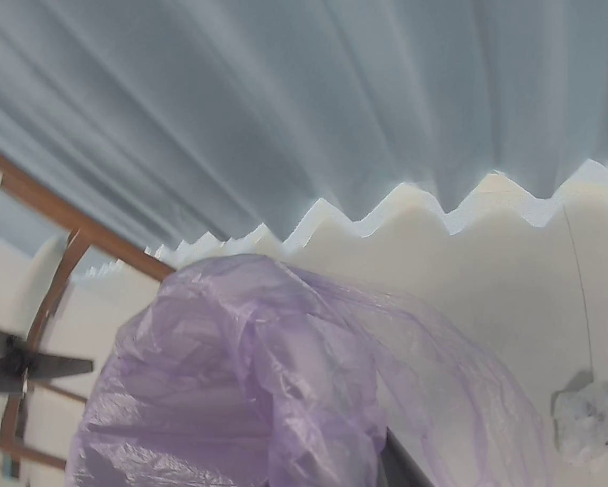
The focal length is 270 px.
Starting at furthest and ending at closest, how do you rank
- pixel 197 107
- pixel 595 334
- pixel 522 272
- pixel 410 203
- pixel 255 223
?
1. pixel 255 223
2. pixel 410 203
3. pixel 197 107
4. pixel 522 272
5. pixel 595 334

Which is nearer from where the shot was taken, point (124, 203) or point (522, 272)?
point (522, 272)

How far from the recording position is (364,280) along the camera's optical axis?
0.535m

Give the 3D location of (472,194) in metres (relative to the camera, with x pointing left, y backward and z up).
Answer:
(-0.344, -0.507, 0.112)

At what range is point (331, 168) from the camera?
51.4 centimetres

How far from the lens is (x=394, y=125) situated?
48.9cm

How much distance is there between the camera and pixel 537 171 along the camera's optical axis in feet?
1.172

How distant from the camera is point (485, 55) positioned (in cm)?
30.1

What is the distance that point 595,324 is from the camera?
9.81 inches

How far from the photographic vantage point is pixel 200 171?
668 mm

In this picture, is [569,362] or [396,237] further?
[396,237]

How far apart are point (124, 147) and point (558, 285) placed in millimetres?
927

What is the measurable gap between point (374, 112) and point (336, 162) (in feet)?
0.373

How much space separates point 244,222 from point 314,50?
0.500m

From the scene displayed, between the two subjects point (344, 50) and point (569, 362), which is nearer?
point (569, 362)

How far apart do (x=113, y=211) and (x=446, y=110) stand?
1007 millimetres

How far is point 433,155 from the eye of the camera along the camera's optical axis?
0.394 meters

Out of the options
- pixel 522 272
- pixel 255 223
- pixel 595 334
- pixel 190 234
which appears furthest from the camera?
pixel 190 234

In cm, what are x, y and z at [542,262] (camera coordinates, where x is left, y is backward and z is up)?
(-38.9, -35.1, -1.7)

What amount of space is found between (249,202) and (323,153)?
202 millimetres

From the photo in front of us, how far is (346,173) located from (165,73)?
370mm

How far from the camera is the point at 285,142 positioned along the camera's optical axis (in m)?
0.599

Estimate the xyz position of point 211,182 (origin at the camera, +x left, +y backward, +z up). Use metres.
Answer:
(0.232, -0.694, 0.156)
